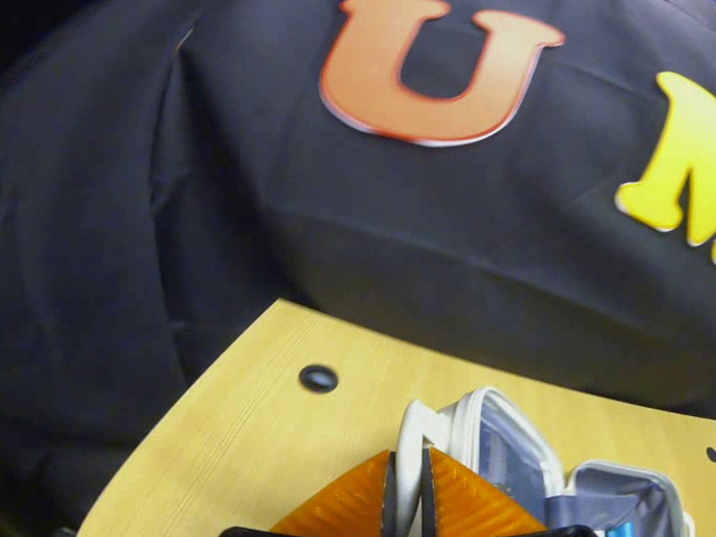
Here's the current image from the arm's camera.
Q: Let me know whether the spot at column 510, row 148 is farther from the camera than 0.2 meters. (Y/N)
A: Y.
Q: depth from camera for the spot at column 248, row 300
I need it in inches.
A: 22.7 inches.
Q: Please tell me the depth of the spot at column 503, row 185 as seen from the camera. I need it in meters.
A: 0.389 meters.
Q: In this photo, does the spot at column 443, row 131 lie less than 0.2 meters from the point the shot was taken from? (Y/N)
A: N.
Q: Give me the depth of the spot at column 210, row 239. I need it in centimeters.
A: 53.7 centimeters.
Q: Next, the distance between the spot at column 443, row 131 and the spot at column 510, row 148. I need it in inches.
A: 3.5 inches.
